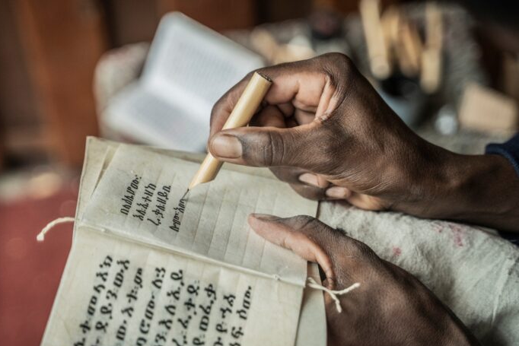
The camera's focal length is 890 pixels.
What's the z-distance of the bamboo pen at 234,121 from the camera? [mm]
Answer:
About 570 mm from the camera.
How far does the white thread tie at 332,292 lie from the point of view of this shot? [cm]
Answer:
Estimated at 52.4 cm.
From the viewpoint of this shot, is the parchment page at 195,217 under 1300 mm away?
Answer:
Yes.
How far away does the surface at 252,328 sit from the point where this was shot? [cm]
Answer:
About 51.6 cm.
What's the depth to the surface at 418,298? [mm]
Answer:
542 mm or so.
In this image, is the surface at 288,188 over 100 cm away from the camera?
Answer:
No.
